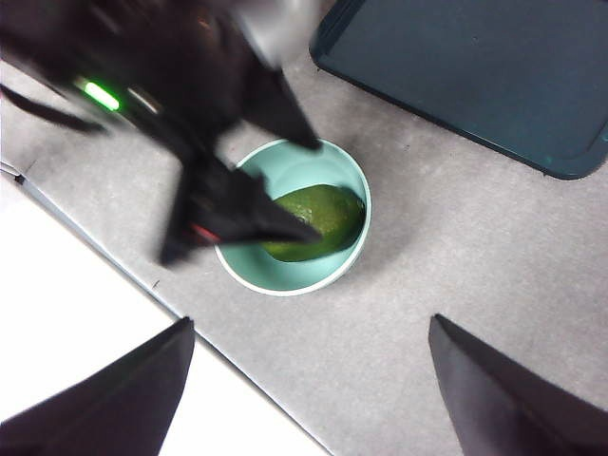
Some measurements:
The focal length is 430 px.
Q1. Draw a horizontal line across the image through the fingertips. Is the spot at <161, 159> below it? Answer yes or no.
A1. No.

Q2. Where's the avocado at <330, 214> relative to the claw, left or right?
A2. Pretty sure it's right.

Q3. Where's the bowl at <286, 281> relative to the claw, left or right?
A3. Pretty sure it's left.

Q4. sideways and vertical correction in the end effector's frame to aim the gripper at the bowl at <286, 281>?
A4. Go 1.9 cm left and 8.2 cm down.

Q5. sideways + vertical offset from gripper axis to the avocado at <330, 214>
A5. You'd move 1.3 cm right and 2.9 cm down.

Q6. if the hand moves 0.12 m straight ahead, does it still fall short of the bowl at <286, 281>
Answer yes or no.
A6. yes

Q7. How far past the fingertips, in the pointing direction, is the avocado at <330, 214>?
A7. Still 18.2 cm.

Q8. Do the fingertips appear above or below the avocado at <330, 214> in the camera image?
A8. In the camera image, the fingertips are below the avocado at <330, 214>.

